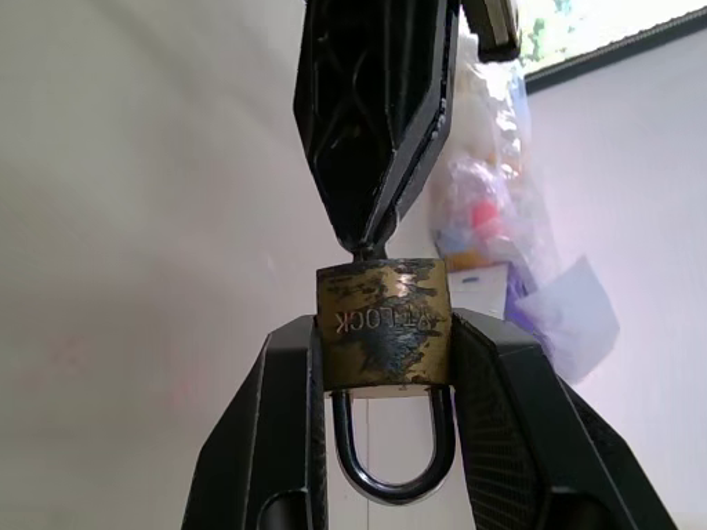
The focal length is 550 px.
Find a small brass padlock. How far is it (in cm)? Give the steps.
Location: (380, 338)
Edges: (318, 327), (450, 320)
Apparent span = √((450 - 318)² + (327 - 320)²) = 132 px
True span ≈ 2.3 cm
Distance = focal length · true span / apparent span = 550 · 2.3 / 132 = 9.6 cm
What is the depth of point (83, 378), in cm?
16.5
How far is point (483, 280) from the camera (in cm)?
47.6
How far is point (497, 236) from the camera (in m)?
0.497
